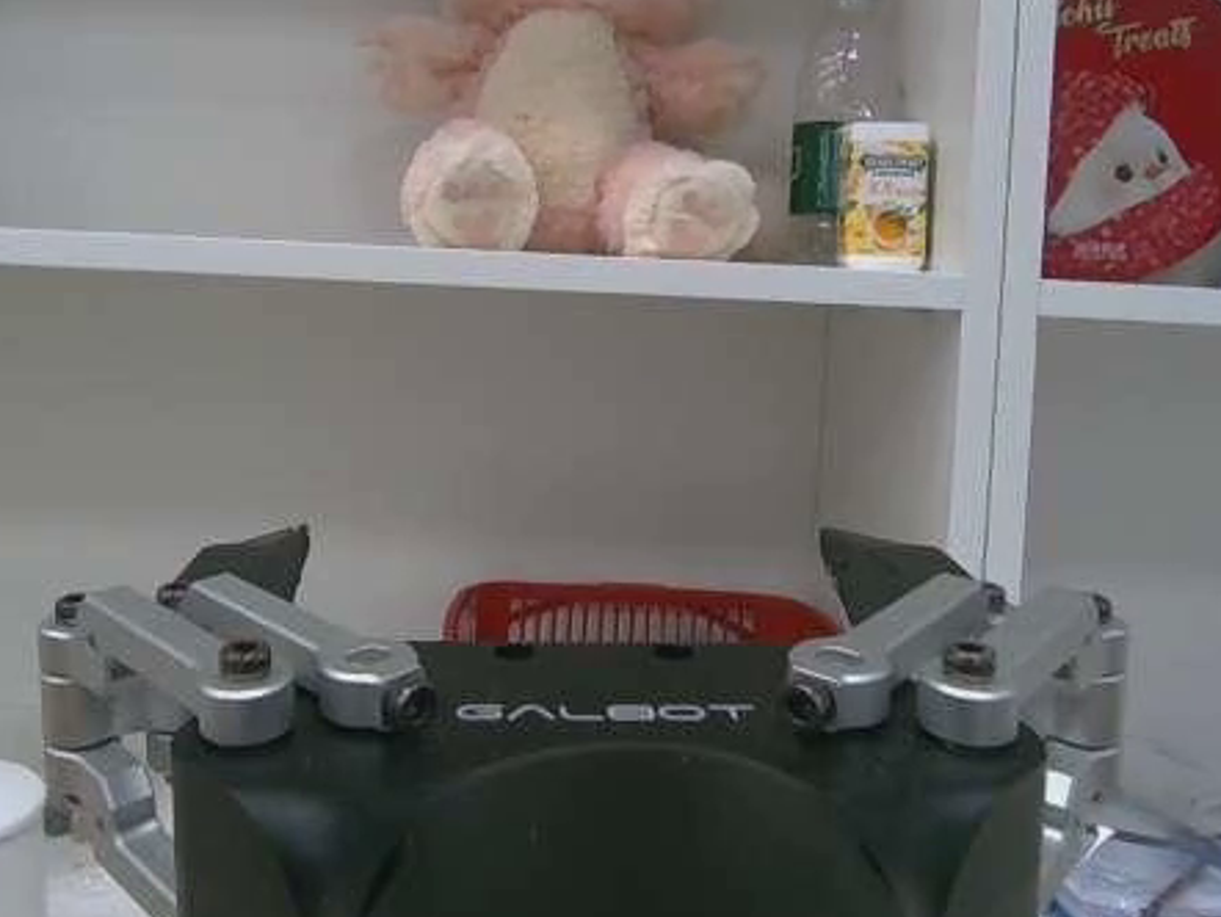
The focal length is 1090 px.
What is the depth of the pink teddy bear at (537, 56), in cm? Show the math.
Actual size ≈ 22.7 cm
Edge pixels: (374, 53), (752, 60)
Size in pixels = sqrt((752 - 374)^2 + (60 - 53)^2) = 378 px
Depth = focal length * actual size / size in pixels = 1090 * 22.7 / 378 = 65.5 cm
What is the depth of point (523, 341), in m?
0.763
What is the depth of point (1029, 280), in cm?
52.5
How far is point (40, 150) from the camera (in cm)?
76.3
